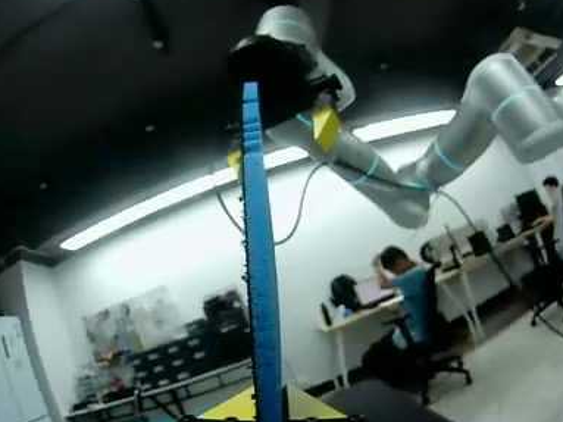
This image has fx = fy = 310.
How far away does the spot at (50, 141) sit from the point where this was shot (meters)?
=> That's 2.45 m.
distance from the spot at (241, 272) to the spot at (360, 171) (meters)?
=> It comes to 2.75 m.
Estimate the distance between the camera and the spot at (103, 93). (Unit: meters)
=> It's 2.35 m away.
